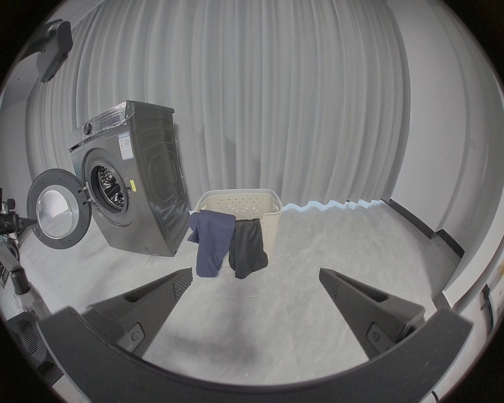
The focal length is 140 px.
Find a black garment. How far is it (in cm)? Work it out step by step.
Position in the image: (247, 256)
Edge pixels: (229, 251), (263, 244)
Size in pixels = √((263 − 229)² + (251 − 244)²) = 35 px
Real size ≈ 14.9 cm
Distance from the camera = focal length × real size ÷ size in pixels = 140 × 14.9 ÷ 35 = 59.6 cm
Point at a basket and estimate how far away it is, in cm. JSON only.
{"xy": [244, 203], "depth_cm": 78.1}
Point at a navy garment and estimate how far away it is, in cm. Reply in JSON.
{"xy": [212, 228], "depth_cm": 50.9}
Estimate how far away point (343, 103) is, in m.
0.783
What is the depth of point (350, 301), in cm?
5.9
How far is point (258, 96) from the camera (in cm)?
79.0
